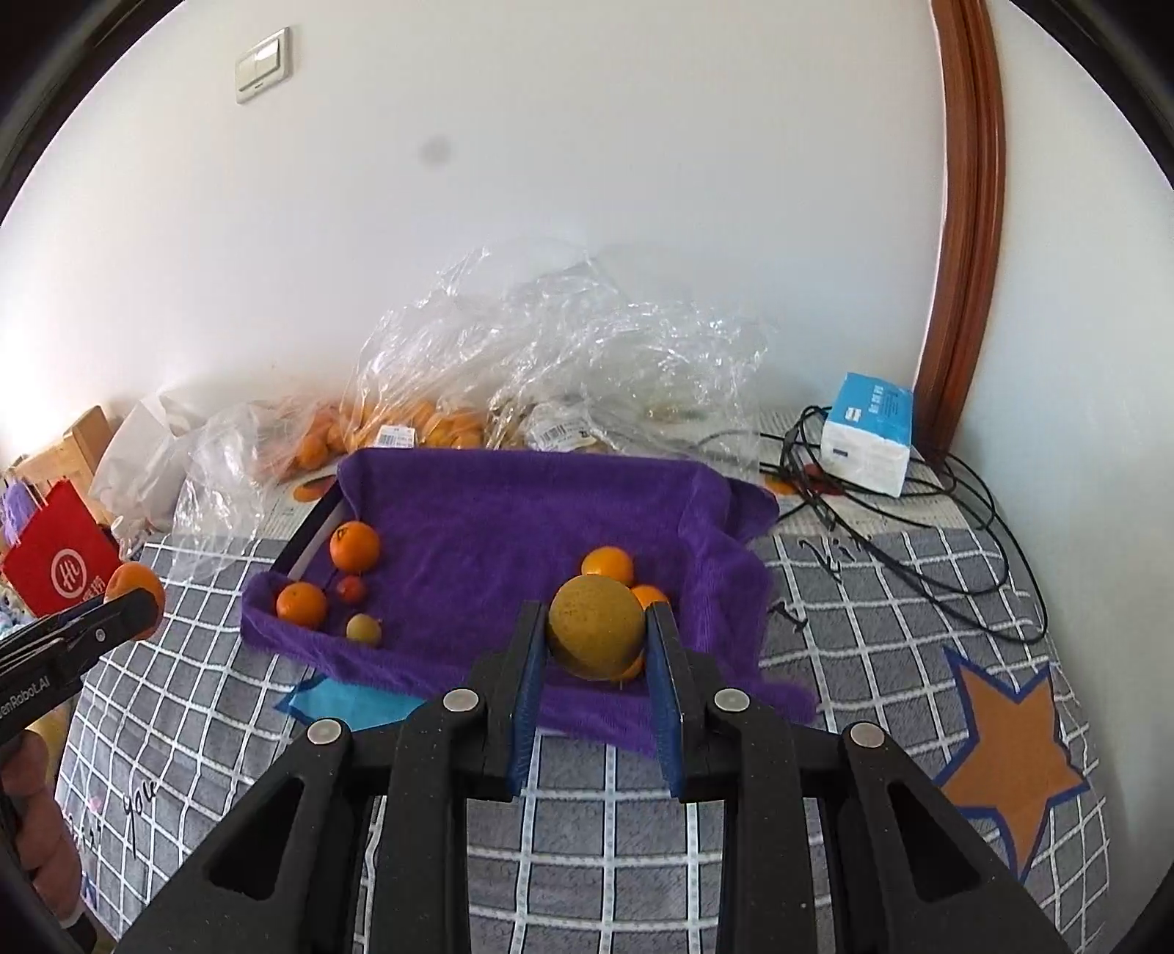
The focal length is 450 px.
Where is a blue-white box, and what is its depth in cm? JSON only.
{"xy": [870, 433], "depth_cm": 34.6}
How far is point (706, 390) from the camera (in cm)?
42.1
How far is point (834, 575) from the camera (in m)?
0.300
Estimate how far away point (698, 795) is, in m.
0.064
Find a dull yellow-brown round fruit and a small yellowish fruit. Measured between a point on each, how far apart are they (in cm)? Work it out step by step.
Dull yellow-brown round fruit: pixel (596, 635), depth ~ 10.5 cm
Small yellowish fruit: pixel (364, 627), depth ~ 26.5 cm
Difference in the image plane ~ 16.3 cm
Depth difference = 26.5 - 10.5 = 16.0 cm
Distance = sqrt(difference in the image plane**2 + depth difference**2) = sqrt(16.3**2 + 16.0**2) = 22.8 cm
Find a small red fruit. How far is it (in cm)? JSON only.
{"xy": [351, 587], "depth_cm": 29.2}
